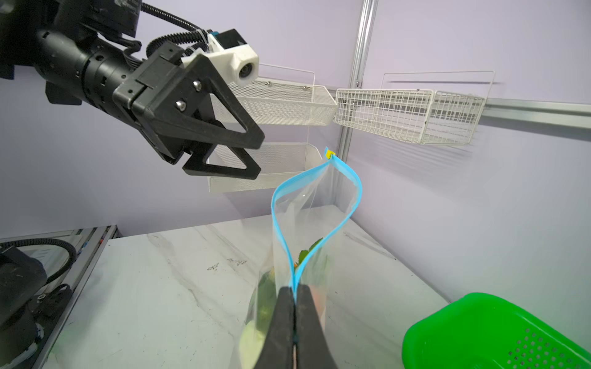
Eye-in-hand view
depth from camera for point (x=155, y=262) The depth of point (x=155, y=262) is 0.482 m.
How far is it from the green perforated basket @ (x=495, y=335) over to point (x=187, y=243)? The straight-line distance between the green perforated basket @ (x=495, y=335) and point (x=187, y=243) is 0.661 m.
